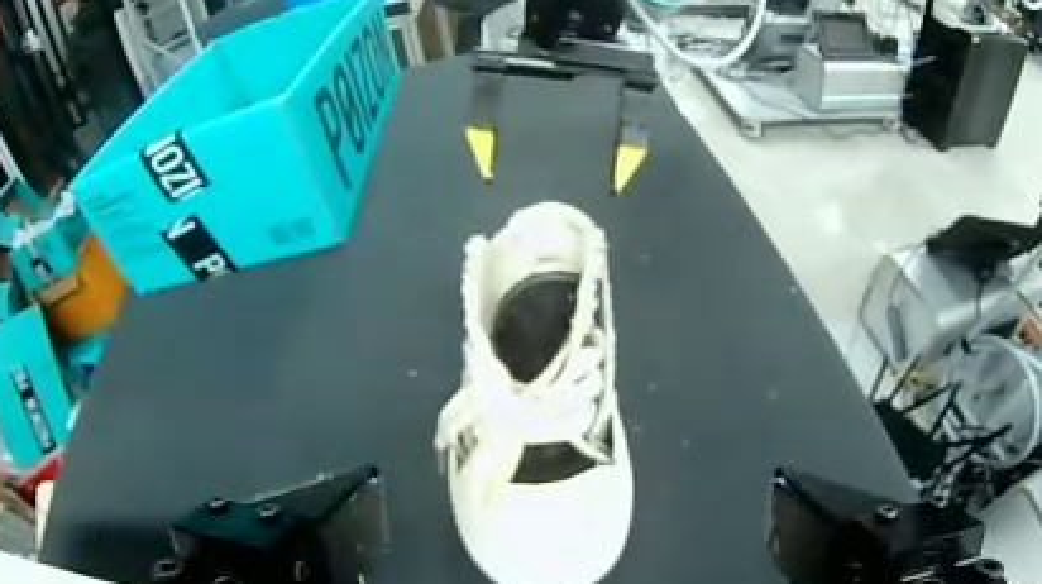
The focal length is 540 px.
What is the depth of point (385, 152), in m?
0.58
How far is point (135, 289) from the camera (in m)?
0.45
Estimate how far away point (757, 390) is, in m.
0.33
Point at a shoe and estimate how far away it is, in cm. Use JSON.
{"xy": [527, 436], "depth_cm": 24.3}
